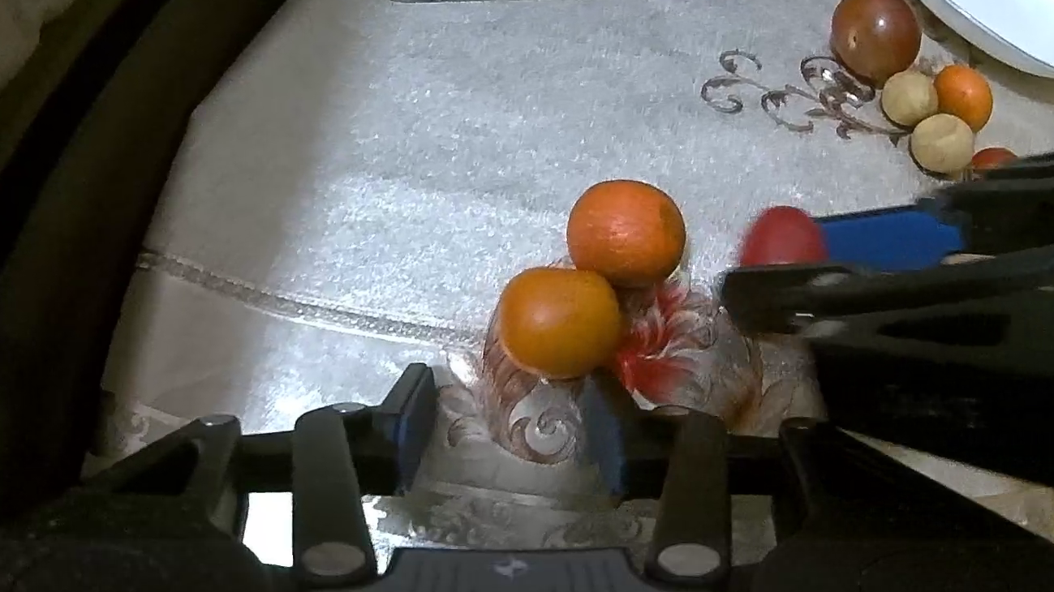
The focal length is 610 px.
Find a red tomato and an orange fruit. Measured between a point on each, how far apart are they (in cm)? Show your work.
Red tomato: at (786, 234), depth ≈ 15.6 cm
Orange fruit: at (556, 319), depth ≈ 14.7 cm
Difference across the image ≈ 6.9 cm
Depth difference = 15.6 − 14.7 = 0.9 cm
Straight-line distance = √(difference across the image² + depth difference²) = √(6.9² + 0.9²) = 7.0 cm
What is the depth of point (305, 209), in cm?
19.1
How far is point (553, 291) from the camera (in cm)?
15.0
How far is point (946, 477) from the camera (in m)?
0.15
